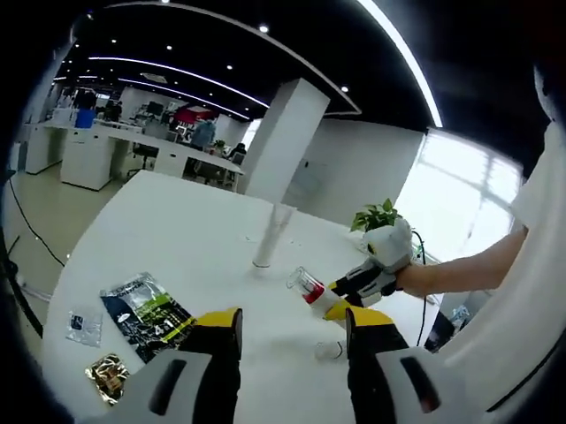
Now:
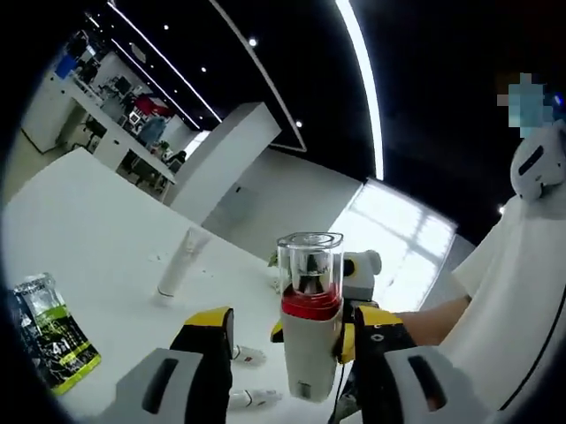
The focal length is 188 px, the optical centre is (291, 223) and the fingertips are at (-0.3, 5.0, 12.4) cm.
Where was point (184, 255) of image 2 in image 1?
[274, 228]
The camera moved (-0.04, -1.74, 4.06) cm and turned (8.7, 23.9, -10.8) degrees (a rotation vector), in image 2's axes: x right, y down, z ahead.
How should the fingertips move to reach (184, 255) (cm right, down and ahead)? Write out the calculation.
Same point in image 1: (274, 228)
Lens distortion: too large to triangulate
Depth ~ 30.6 cm
Right of the camera ~ -20.0 cm
Down from the camera ~ 6.1 cm
From the fingertips = (right, down, depth) - fingertips = (-20.0, 6.1, 30.6) - (-0.3, 5.0, 12.4) = (-19.7, 1.1, 18.2) cm
If I closed now, would that point be between the fingertips? no
